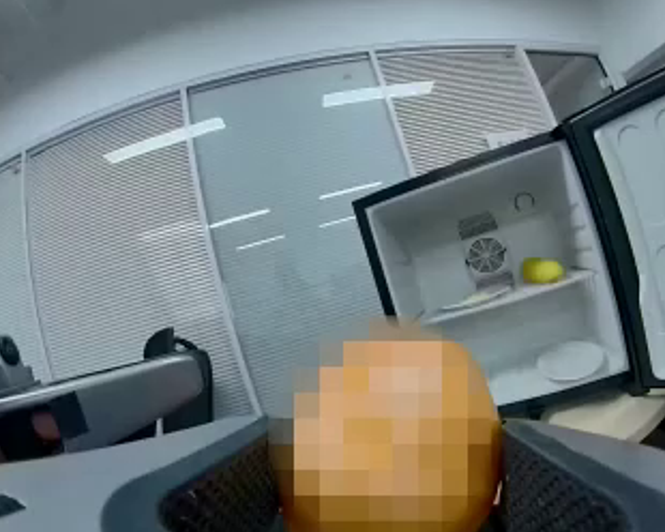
I need the actual distance from the spot at pixel (653, 219) to the orange fruit at (389, 455), not the on-screen one. Report lengths in cm. A rough figure will do. Return JSON.

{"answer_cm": 50}

Do you think the spot at pixel (166, 500) or the orange fruit at (389, 455) is closer to the camera? Return JSON.

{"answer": "spot at pixel (166, 500)"}

Say the depth of the spot at pixel (588, 209). Report lengths in cm. A rough figure will do. Return JSON.

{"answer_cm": 42}

If you measured straight from the spot at pixel (588, 209) to the spot at pixel (616, 166) with a ruler, what would you get, in cm? A rough figure will do. Return JSON.

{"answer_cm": 9}

Taking the spot at pixel (616, 166) as the reference, how far behind it is the spot at pixel (496, 299) in depth, in cm? A rough figure will do. Return JSON.

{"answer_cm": 20}

